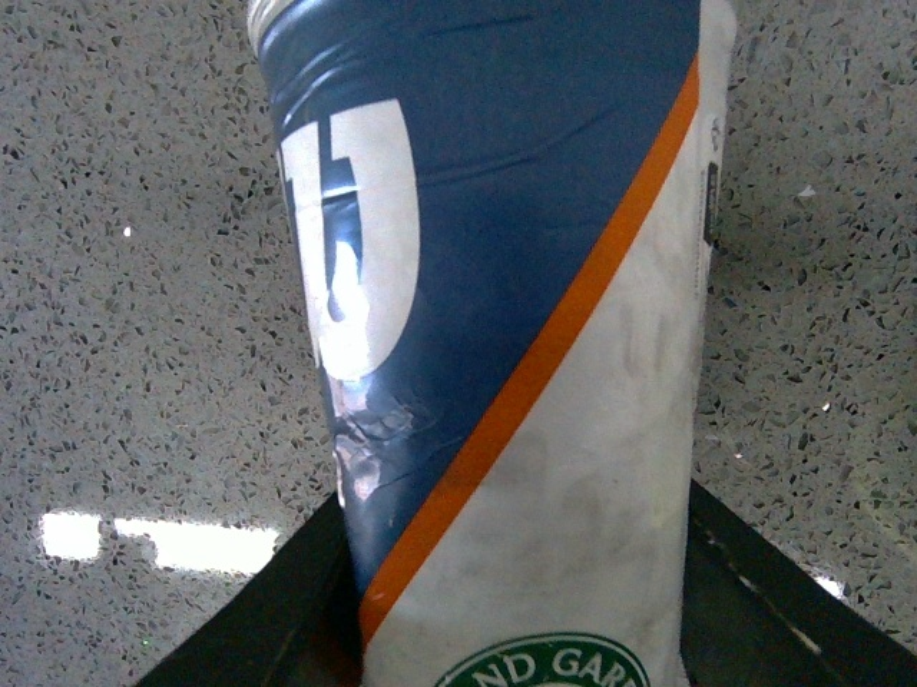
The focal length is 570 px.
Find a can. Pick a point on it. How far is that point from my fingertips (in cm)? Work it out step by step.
Where the fingertips would meet: pixel (503, 478), depth ~ 10.0 cm
Can: pixel (502, 163), depth ~ 6.2 cm
Ahead = object depth - fingertip depth = 6.2 - 10.0 = -3.8 cm
Right of the fingertips ~ -0.3 cm
Down from the fingertips ~ -4.3 cm
Total distance = sqrt(ahead**2 + right**2 + down**2) = sqrt((-3.8)**2 + (-0.3)**2 + (-4.3)**2) = 5.7 cm
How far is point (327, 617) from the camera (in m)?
0.069
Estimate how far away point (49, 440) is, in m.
0.161
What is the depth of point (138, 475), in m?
0.158
